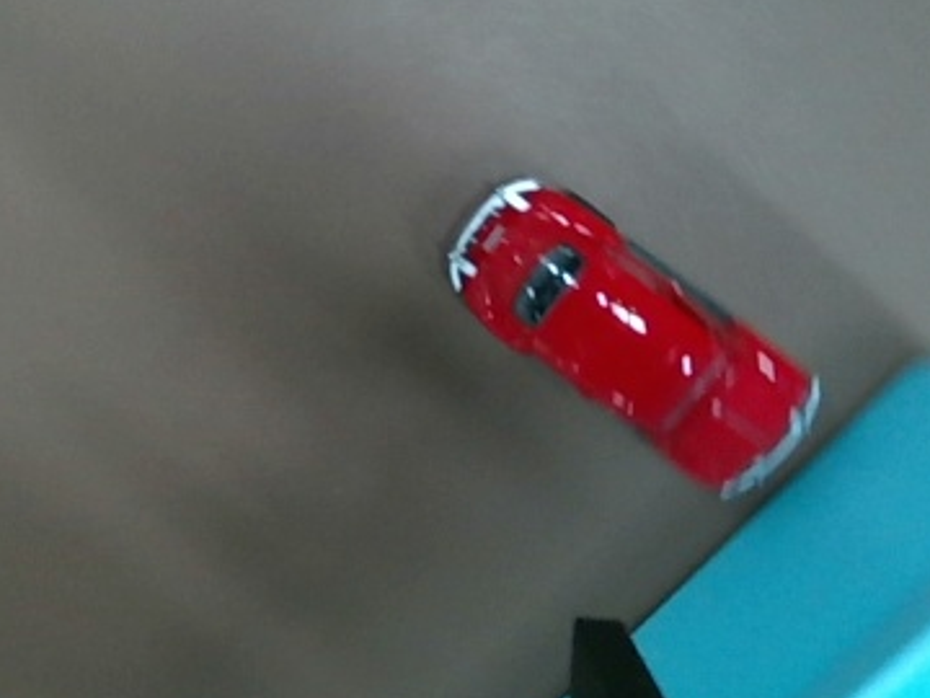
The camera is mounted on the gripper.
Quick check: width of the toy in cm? 4.0 cm.
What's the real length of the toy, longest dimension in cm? 11.5 cm.
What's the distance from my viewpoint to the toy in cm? 26.8 cm.
